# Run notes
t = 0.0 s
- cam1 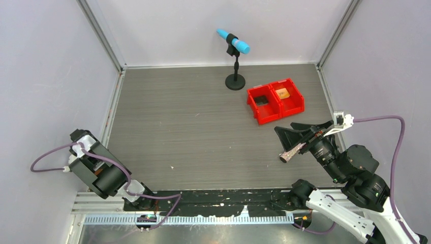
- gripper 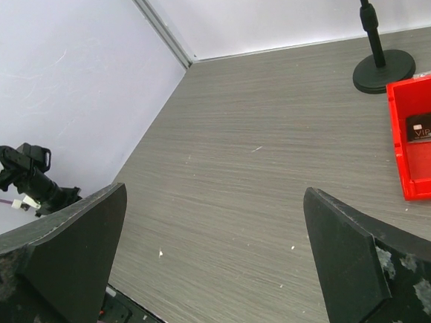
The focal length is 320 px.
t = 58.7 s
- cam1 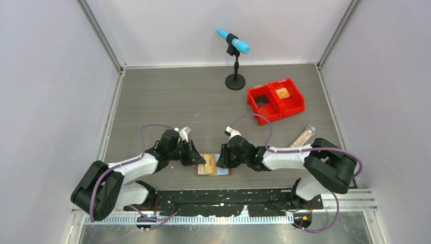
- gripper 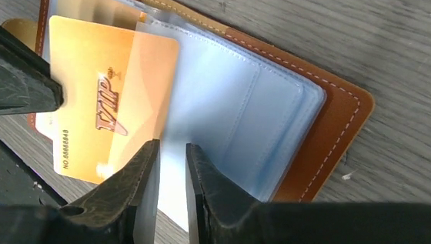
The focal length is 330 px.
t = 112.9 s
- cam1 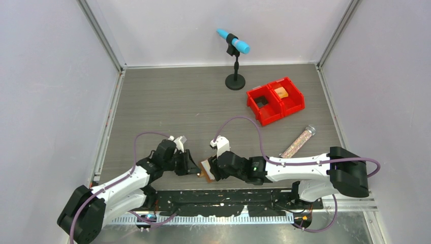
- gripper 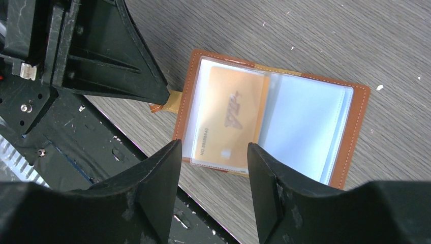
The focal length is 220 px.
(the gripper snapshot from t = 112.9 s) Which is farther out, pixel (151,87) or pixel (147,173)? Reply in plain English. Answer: Pixel (151,87), by depth.
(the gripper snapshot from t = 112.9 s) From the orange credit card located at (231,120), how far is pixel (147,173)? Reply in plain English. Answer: I'd say 12.0 centimetres.
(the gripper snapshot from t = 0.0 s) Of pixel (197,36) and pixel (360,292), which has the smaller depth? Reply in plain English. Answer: Pixel (360,292) is nearer the lens.
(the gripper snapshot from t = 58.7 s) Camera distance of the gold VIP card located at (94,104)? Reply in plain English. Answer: Roughly 14.7 centimetres from the viewpoint.
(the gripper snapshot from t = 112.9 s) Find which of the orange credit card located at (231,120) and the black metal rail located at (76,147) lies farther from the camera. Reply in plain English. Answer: Farther: the black metal rail
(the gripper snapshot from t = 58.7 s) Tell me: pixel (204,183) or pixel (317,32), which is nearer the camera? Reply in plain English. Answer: The closer one is pixel (204,183).
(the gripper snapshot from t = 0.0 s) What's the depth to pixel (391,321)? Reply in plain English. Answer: 7.6 centimetres or so.
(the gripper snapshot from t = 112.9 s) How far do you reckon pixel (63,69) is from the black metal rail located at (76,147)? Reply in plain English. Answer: They're about 14.3 centimetres apart.
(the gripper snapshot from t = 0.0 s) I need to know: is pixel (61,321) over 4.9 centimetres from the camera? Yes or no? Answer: Yes.
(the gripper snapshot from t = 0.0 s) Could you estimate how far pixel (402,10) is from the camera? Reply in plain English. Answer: 64.7 centimetres from the camera.
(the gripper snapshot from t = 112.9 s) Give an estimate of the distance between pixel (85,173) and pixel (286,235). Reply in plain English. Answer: Looks like 24.5 centimetres.
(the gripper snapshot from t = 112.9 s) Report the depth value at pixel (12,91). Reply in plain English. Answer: Pixel (12,91) sits about 25.2 centimetres away.
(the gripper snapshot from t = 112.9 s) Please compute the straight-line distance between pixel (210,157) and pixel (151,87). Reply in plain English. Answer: 8.0 centimetres
